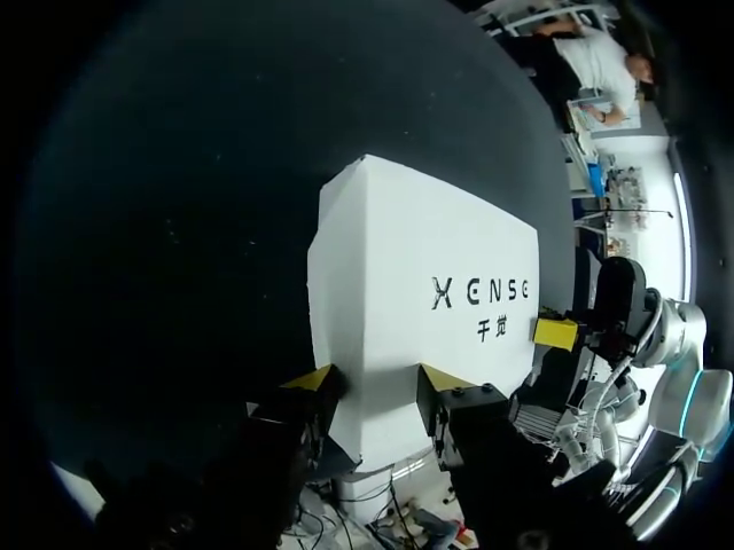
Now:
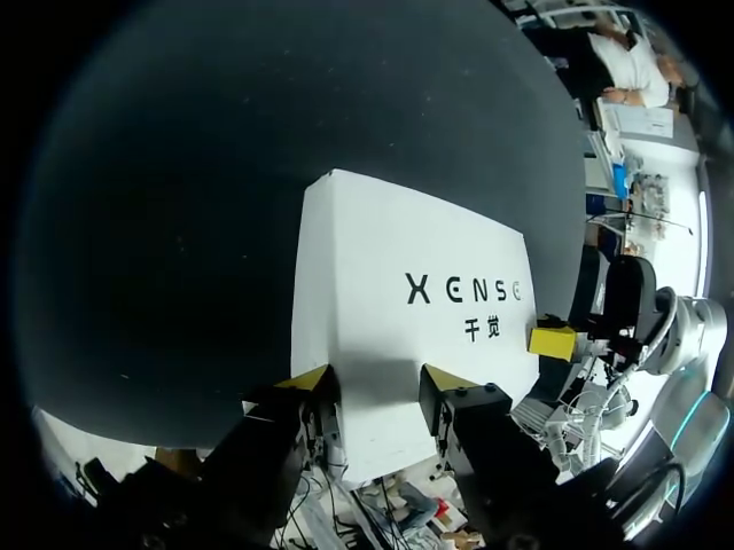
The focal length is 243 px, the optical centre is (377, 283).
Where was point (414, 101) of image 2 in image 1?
[421, 97]
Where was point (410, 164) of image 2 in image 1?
[426, 156]
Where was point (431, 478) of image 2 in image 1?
[445, 501]
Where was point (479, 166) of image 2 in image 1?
[485, 163]
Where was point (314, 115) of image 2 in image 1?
[331, 100]
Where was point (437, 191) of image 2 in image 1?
[454, 185]
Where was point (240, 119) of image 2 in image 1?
[252, 97]
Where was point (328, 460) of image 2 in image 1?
[339, 496]
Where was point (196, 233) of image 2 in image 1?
[194, 218]
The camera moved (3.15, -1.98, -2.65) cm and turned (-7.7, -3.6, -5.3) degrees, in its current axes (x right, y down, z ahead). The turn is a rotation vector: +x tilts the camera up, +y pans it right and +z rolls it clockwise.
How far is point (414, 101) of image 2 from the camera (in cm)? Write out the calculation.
Same point in image 1: (421, 97)
Lens distortion: too large to triangulate
Depth by eye ≈ 16.1 cm
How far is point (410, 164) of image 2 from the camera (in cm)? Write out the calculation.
Same point in image 1: (426, 156)
Lens distortion: too large to triangulate
Depth by eye ≈ 17.3 cm
